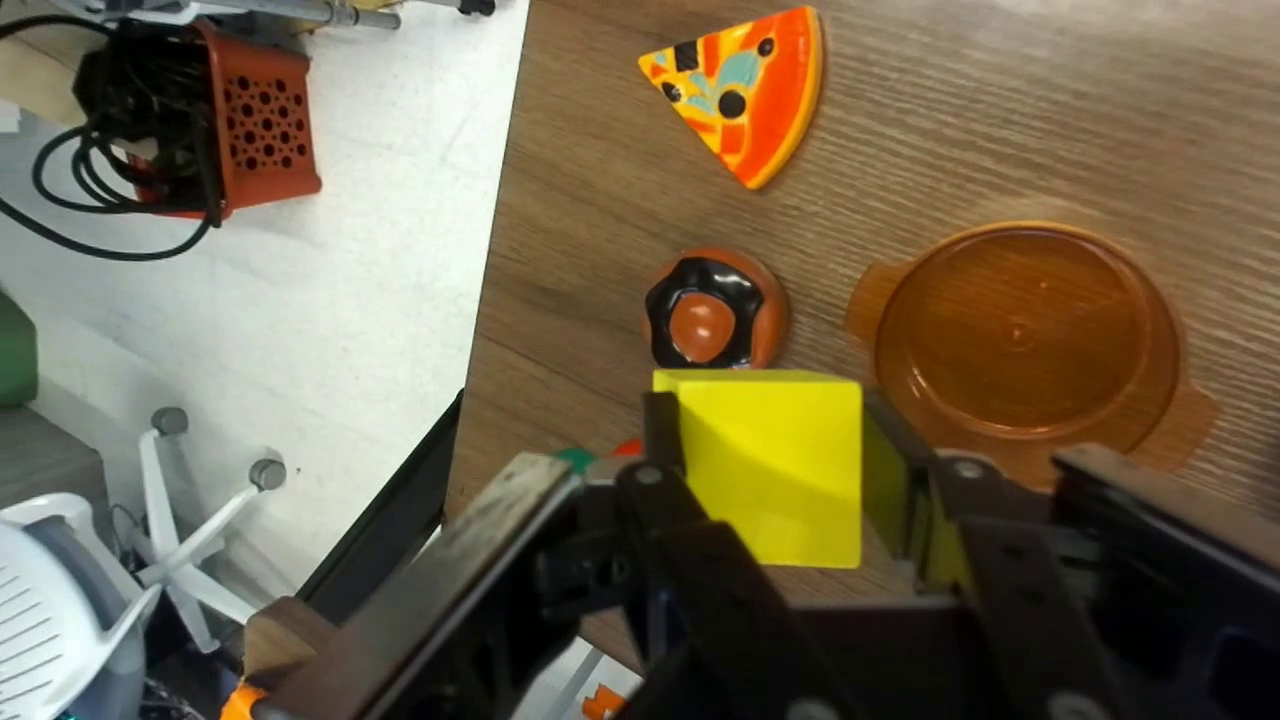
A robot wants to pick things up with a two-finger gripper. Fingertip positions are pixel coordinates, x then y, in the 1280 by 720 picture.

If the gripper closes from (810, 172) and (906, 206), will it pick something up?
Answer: No

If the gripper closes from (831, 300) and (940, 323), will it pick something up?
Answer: Yes

